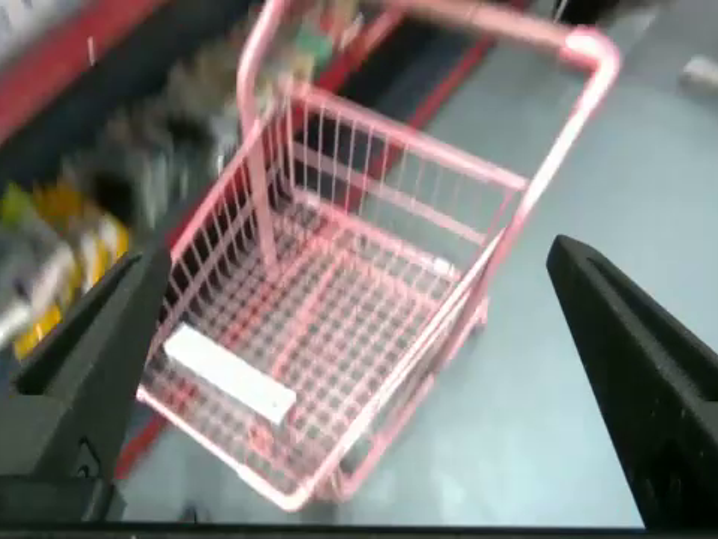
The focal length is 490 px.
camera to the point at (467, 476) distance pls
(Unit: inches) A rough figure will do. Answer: 49 in.
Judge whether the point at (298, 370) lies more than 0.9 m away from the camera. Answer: Yep.
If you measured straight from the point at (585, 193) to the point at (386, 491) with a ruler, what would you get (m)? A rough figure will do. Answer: 1.01 m.
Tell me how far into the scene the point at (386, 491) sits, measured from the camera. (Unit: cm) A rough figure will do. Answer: 124 cm.
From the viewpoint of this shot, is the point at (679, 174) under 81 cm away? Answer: Nope.
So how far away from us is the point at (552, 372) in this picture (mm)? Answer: 1327 mm.
